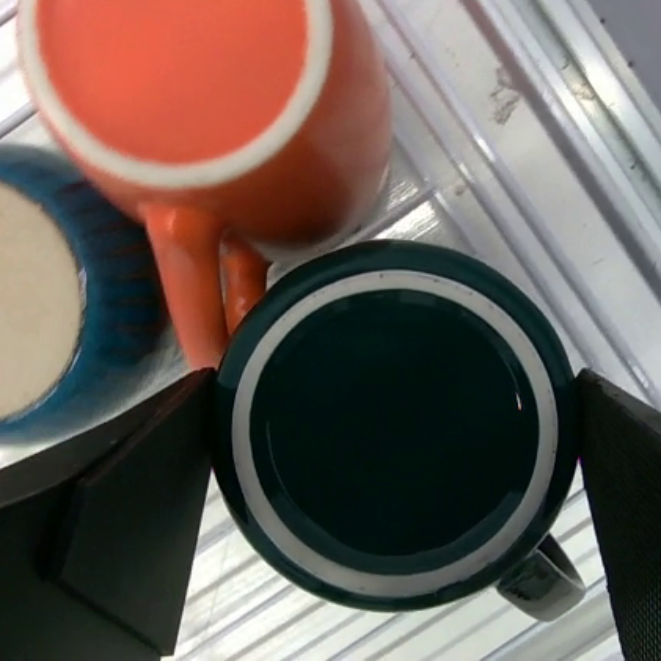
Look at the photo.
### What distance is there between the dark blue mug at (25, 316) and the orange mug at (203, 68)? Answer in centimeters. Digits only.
8.4

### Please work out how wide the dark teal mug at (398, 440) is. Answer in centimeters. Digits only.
7.6

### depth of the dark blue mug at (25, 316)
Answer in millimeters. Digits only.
153

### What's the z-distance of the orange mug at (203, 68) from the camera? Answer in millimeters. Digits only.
113

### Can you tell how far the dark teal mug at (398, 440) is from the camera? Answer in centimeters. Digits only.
12.7

